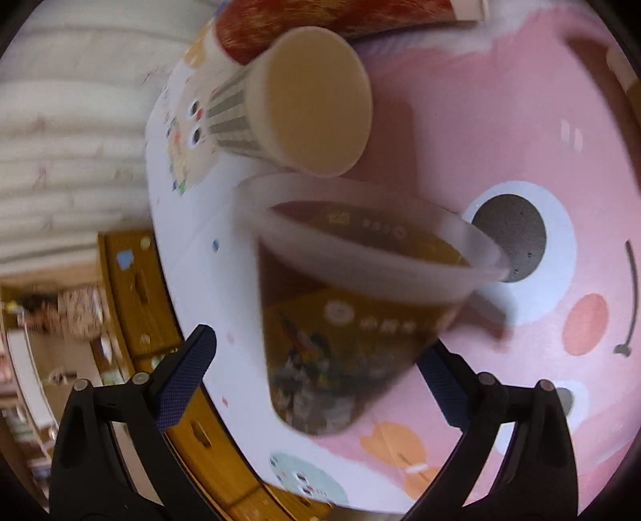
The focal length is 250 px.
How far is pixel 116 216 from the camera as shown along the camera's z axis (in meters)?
0.678

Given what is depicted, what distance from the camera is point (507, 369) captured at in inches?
4.97

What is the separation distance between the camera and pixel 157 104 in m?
0.441

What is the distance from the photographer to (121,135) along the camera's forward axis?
443mm

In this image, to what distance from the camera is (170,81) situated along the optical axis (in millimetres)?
385

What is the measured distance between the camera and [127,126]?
17.09 inches

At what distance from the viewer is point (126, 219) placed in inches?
28.74

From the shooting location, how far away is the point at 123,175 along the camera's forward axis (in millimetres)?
540

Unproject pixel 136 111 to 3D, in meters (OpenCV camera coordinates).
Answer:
(-0.447, -0.368, 0.408)

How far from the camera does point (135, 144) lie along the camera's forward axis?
1.626ft
